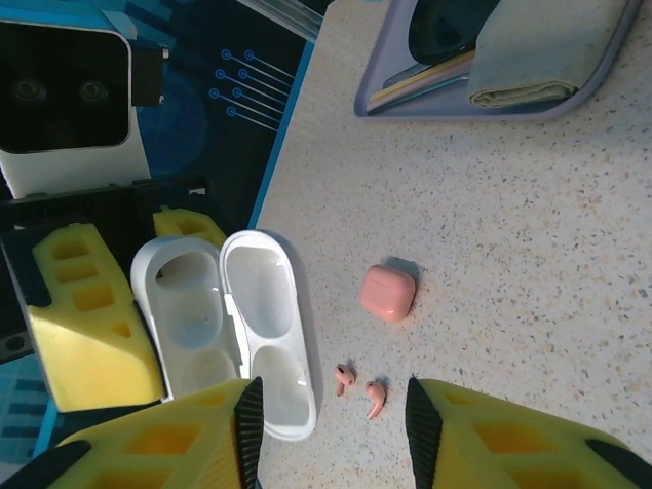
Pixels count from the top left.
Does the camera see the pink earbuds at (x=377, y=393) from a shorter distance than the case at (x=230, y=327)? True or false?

false

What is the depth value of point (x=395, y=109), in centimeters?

about 43.8 centimeters

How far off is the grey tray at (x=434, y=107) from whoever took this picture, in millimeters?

about 382 millimeters

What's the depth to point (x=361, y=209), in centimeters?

about 45.3 centimeters

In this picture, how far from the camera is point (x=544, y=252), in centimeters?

about 25.6 centimeters

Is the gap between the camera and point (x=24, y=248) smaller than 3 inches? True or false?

false

